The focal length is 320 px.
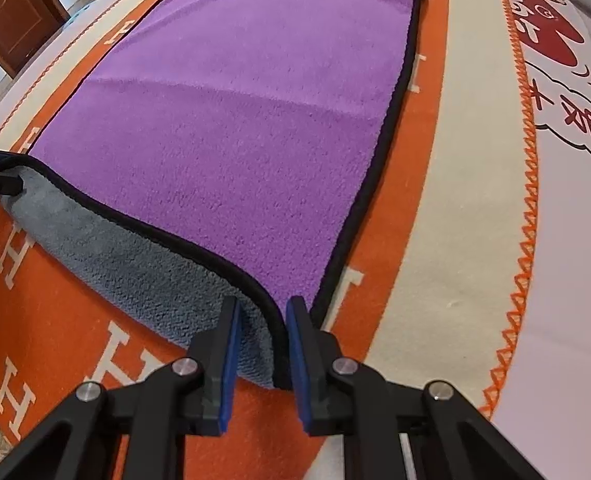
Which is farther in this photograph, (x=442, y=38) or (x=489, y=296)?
(x=442, y=38)

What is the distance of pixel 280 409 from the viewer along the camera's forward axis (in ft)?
0.433

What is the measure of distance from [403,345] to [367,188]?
0.080 meters

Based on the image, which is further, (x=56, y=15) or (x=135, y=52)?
(x=56, y=15)

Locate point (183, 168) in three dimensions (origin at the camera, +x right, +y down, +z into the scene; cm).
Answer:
(-6.7, -4.3, 17.9)

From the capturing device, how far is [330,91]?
0.188 meters

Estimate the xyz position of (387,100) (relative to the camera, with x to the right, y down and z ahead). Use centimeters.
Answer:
(5.9, -8.6, 18.1)

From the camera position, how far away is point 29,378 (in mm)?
143

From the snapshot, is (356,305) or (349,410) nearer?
(349,410)

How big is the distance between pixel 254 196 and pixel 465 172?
0.400 feet

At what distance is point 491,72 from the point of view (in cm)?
18.9

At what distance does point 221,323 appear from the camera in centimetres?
9.8

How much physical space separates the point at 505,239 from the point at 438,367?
7.7 cm

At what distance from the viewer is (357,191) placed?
0.162m

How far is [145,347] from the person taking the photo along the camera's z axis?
0.147 metres

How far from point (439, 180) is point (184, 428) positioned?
0.165 m

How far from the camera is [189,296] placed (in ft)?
0.445

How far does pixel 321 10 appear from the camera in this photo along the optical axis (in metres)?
0.225

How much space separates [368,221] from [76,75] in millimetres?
338

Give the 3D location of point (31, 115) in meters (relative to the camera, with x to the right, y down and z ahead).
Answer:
(-0.294, -0.138, 0.245)

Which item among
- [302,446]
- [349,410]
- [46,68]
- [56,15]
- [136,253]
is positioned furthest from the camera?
[56,15]

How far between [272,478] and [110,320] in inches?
4.76

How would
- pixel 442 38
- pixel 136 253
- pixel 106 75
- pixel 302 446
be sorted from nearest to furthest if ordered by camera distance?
pixel 302 446 → pixel 136 253 → pixel 442 38 → pixel 106 75
